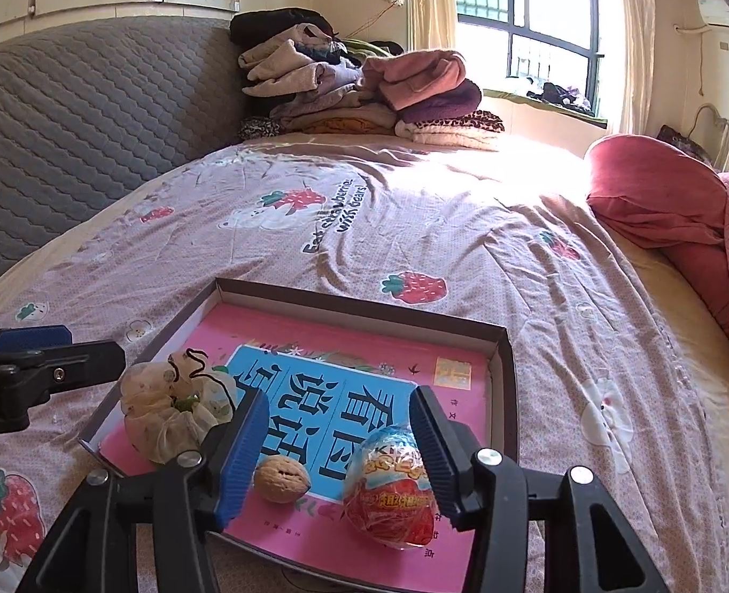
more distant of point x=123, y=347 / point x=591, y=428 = Point x=123, y=347
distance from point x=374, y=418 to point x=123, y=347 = 26.2 cm
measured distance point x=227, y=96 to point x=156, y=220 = 82.5 cm
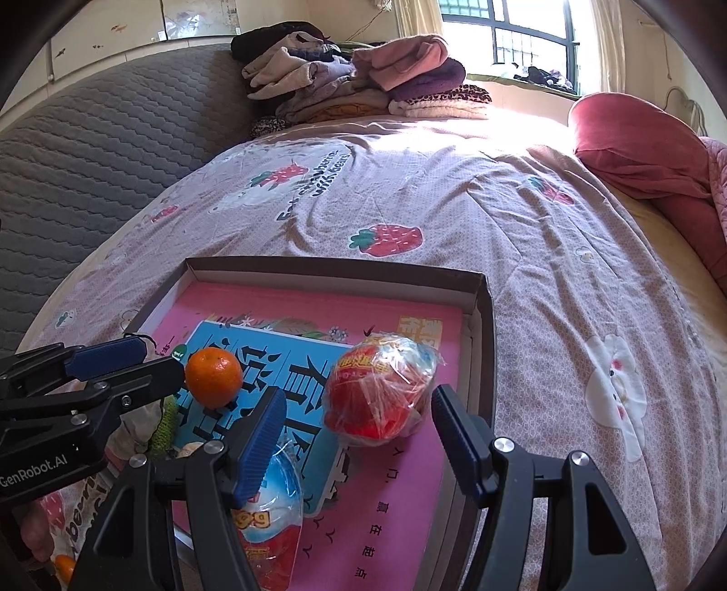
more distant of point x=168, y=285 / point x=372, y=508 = Point x=168, y=285
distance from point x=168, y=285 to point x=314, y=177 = 27.6 cm
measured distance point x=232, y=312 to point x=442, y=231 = 21.8 cm
